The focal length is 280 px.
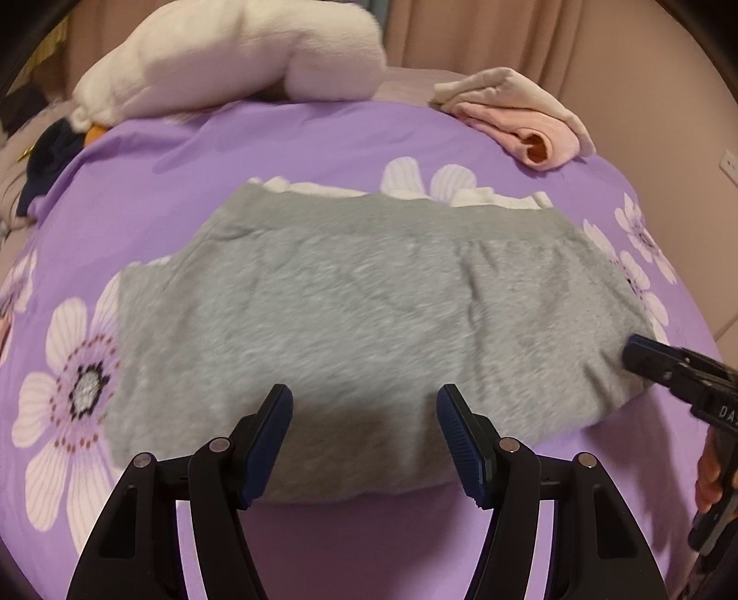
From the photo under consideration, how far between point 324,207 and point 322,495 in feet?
0.639

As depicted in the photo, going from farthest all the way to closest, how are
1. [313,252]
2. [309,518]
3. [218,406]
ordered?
[313,252] → [218,406] → [309,518]

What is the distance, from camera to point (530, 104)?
30.0cm

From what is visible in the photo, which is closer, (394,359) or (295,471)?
(295,471)

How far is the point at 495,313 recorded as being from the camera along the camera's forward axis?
17.5cm

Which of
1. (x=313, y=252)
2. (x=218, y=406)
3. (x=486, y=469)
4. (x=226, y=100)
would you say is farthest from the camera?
(x=226, y=100)

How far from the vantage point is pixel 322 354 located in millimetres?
152

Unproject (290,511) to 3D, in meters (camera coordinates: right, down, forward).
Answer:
(-0.038, 0.095, 0.112)

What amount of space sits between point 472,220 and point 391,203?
71mm

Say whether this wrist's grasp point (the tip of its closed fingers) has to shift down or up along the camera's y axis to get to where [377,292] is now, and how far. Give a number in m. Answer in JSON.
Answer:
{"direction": "up", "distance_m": 0.050}

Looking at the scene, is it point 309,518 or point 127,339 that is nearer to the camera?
point 309,518

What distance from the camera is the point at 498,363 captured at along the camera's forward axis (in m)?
0.155

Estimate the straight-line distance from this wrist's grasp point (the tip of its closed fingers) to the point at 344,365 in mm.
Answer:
24

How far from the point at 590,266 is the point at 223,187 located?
414 mm

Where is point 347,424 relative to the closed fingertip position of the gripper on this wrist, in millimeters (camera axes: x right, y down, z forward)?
(-10, 17, 1)

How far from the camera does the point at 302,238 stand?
0.631 ft

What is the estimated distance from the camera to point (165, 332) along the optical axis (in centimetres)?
14.5

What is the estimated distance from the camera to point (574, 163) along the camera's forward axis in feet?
1.254

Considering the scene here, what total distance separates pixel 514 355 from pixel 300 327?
0.428 feet

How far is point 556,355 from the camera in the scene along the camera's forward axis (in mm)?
168

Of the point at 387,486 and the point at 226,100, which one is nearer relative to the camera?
the point at 387,486

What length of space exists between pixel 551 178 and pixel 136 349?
549 mm

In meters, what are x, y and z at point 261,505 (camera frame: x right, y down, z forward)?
(-0.053, 0.093, 0.111)

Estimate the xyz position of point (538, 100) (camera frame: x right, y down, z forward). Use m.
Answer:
(0.269, -0.343, 0.291)

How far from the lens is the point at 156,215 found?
9.13 inches

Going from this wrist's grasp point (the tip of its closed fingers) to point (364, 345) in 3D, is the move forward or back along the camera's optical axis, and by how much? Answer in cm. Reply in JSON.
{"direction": "forward", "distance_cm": 2.5}

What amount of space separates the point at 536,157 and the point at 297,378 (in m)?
0.435
